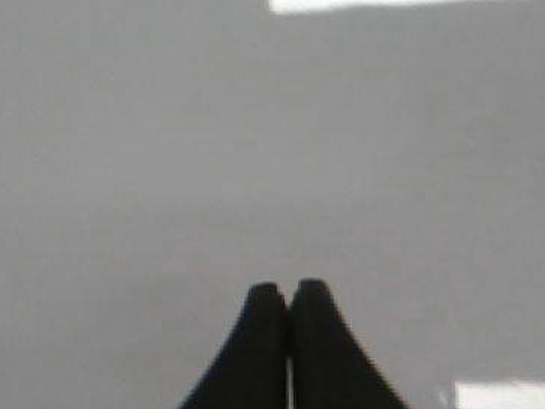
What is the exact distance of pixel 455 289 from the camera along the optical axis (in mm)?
191

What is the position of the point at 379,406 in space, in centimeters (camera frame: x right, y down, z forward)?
(1.1, 2.1, 8.0)

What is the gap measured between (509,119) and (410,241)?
0.140 feet

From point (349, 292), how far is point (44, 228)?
0.089 metres

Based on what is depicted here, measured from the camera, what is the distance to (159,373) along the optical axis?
202mm

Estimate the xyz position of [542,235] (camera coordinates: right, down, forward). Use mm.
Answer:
(69, 8, 189)

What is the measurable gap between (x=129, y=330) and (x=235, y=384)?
12.5cm

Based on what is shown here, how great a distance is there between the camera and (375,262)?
196 mm

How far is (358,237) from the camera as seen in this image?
19.8 cm

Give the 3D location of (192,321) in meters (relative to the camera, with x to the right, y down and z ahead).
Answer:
(-0.022, 0.031, 0.202)

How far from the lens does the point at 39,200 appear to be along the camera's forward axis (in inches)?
8.45

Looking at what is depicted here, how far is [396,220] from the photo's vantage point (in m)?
0.197

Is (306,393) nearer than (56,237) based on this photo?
Yes

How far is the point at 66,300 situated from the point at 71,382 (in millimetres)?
22

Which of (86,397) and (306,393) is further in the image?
(86,397)

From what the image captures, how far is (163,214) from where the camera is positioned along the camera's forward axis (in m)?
0.208

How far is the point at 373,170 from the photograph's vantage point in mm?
200

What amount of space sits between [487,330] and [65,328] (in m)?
0.113

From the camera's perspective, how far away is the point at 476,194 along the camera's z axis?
0.636ft

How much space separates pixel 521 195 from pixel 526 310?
0.029 meters
